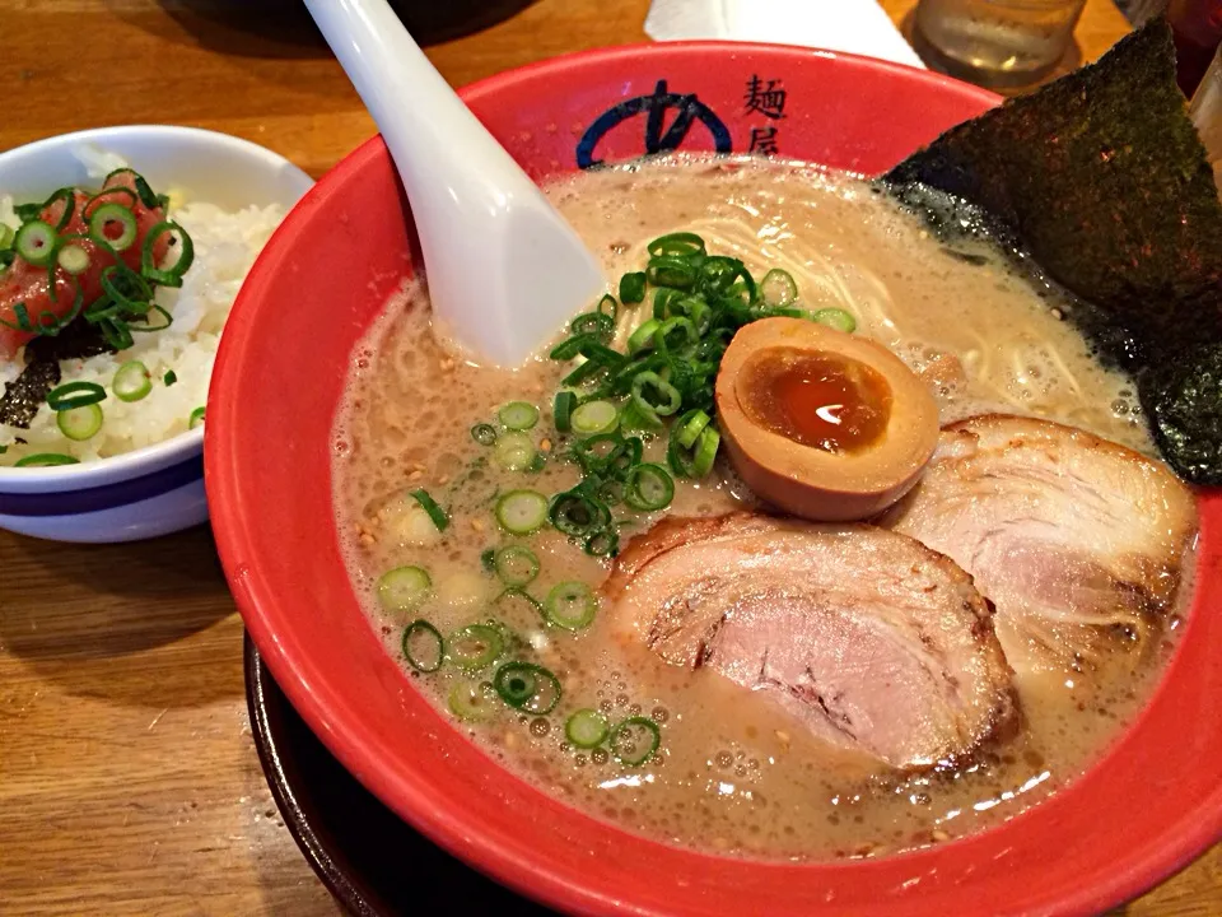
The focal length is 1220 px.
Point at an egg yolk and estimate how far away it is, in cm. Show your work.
Pixel: (816, 398)
Endpoints: (738, 378), (890, 418)
Span in the image = sqrt((890 - 738)^2 + (418 - 378)^2) = 157 px
True span ≈ 3.5 cm
Distance from the camera = focal length * true span / span in the image = 1220 * 3.5 / 157 = 27.2 cm
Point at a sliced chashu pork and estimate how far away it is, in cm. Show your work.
Pixel: (825, 628)
Endpoints: (623, 555), (1012, 697)
Span in the image = sqrt((1012 - 623)^2 + (697 - 555)^2) = 414 px
True span ≈ 8.6 cm
Distance from the camera = focal length * true span / span in the image = 1220 * 8.6 / 414 = 25.3 cm
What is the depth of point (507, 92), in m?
0.32
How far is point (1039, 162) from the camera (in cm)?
30.6
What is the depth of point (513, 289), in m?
0.30
